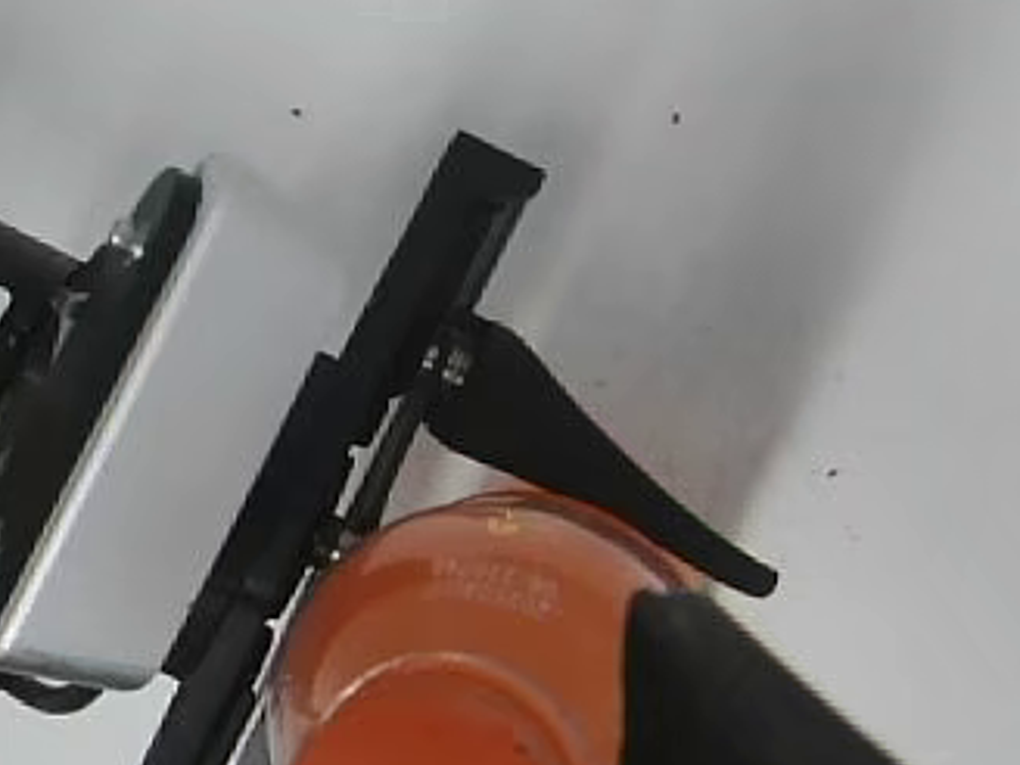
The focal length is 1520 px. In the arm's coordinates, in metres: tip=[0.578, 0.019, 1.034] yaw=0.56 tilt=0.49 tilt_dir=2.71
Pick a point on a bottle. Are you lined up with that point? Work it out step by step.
Bottle: pixel (449, 670)
Going straight down, the gripper lands at: (430, 610)
Gap right in the image ≈ 0.005 m
Gap up in the image ≈ -0.003 m
Image right, in the arm's axes = (cos(yaw), sin(yaw)) = (cos(0.56), sin(0.56)) = (0.847, 0.531)
Image up, in the arm's axes = (-sin(yaw), cos(yaw)) = (-0.531, 0.847)
Move = gap right · image right + gap up · image up = 0.005 · (0.847, 0.531) + (-0.003) · (-0.531, 0.847) = (0.006, 0.000) m
New position = tip + move = (0.578, 0.019) + (0.006, 0.000) = (0.584, 0.019) m
Length of the move = √(0.006² + 0.000²) = 0.006 m
Lined up (within 0.02 m)? 0.006 < 0.02, so yes
